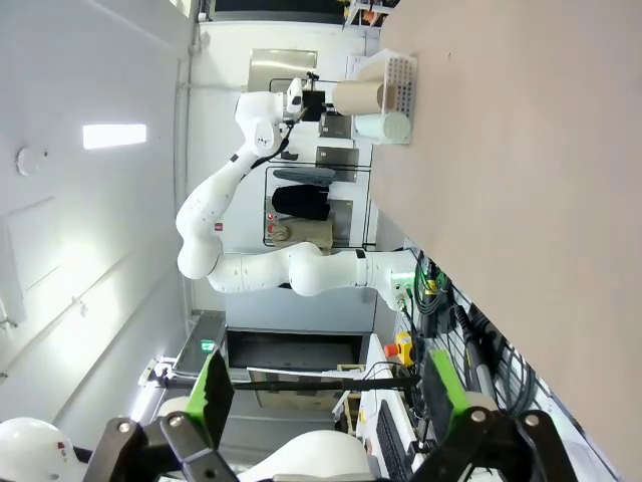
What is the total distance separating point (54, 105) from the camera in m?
1.551

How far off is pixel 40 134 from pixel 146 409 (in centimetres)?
244.0

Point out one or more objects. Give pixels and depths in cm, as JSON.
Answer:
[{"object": "basket", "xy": [398, 84], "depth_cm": 71.9}]

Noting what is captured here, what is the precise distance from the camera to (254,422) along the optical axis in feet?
10.440

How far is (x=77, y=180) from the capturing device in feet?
6.402

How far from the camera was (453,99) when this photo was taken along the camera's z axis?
0.522 metres

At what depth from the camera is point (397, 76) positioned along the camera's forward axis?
2.330 ft

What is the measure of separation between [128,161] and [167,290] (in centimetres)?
168.0

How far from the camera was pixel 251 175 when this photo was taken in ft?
13.527

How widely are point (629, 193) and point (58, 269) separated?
2.453 m

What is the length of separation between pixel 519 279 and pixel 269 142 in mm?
769

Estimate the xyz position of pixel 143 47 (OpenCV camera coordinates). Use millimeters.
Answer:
(-1540, -1770, 2518)

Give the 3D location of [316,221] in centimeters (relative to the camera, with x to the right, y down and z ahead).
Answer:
(-6.8, -36.8, 425.6)

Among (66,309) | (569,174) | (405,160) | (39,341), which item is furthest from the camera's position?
(66,309)

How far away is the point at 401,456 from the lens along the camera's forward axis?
0.899 m

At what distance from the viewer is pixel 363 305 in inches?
174.20

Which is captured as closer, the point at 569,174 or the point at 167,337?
the point at 569,174

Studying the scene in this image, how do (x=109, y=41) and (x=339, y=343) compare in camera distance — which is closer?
(x=109, y=41)
